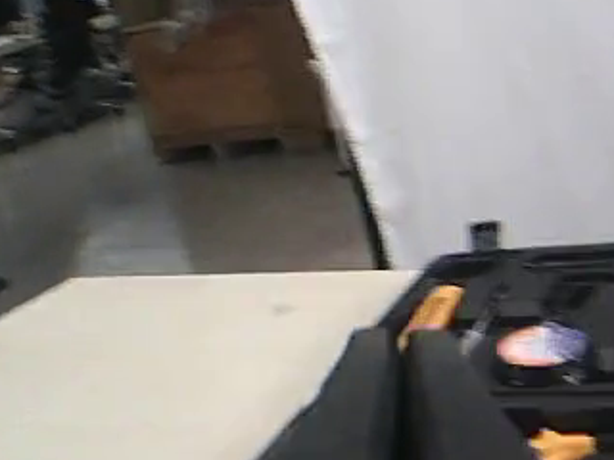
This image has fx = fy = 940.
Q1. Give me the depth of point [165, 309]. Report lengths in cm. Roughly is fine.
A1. ~93 cm

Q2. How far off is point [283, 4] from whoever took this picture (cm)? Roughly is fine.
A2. ~459 cm

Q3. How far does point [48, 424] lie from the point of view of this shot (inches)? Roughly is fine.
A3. ~30 in

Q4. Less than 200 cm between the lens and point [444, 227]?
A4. yes

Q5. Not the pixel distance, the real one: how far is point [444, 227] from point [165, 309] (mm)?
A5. ~551 mm

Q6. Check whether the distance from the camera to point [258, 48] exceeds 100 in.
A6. yes

